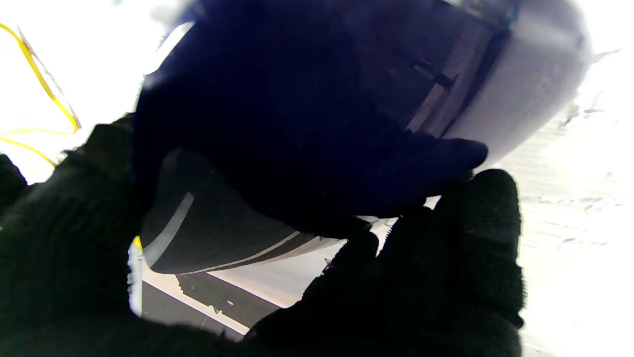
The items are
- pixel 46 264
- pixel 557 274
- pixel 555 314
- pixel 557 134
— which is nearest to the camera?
pixel 46 264

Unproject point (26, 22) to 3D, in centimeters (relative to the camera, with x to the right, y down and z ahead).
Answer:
(-19.2, -10.5, 17.4)

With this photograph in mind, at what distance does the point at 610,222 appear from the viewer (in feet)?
0.434

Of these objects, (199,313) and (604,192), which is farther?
(199,313)

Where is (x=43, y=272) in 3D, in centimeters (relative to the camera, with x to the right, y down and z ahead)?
(-4.8, 1.6, 4.7)

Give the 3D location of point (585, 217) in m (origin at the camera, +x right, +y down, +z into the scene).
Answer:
(0.137, 0.019, 0.135)

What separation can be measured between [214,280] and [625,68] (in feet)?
1.872

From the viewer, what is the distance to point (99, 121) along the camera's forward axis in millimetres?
232

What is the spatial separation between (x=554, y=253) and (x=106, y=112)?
1.097ft

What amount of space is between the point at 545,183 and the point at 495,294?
0.099 m

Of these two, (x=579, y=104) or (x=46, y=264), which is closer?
(x=46, y=264)

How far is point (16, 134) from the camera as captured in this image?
0.328 m

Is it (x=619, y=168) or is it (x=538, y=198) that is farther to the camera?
(x=538, y=198)

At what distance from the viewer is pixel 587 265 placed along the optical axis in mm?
158

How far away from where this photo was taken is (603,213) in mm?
130

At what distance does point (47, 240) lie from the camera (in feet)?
0.161

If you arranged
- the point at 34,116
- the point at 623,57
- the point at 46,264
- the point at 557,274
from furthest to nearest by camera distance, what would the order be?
the point at 34,116, the point at 557,274, the point at 623,57, the point at 46,264

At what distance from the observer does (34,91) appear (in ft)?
0.773

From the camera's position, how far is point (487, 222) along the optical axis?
0.250ft

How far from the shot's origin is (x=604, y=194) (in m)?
0.124

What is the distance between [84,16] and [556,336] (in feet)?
1.382

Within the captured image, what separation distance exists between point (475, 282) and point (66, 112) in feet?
1.076

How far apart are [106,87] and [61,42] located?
0.035 m
